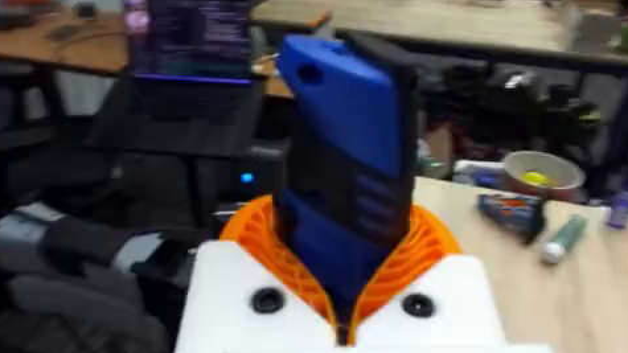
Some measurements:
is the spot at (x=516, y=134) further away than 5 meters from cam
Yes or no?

No.

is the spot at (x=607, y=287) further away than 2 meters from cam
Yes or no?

No.

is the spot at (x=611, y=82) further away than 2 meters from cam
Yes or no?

Yes.

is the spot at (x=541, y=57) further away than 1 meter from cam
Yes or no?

Yes.

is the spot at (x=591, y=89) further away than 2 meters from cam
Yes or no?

Yes.

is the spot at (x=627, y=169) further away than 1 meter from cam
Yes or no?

Yes.

